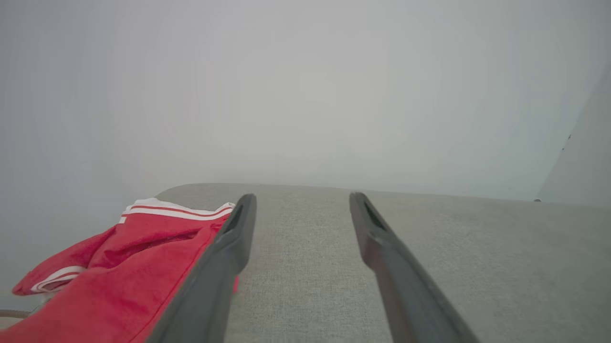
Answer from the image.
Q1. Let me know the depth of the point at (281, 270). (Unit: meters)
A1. Roughly 0.281 meters from the viewpoint.

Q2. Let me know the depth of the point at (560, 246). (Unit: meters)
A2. Roughly 0.327 meters from the viewpoint.

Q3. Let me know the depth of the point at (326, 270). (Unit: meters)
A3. Roughly 0.283 meters from the viewpoint.

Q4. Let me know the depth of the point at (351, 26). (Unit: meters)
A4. Roughly 0.491 meters from the viewpoint.

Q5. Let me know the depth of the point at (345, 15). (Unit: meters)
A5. Roughly 0.482 meters from the viewpoint.

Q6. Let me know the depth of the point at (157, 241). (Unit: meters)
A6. Roughly 0.256 meters from the viewpoint.

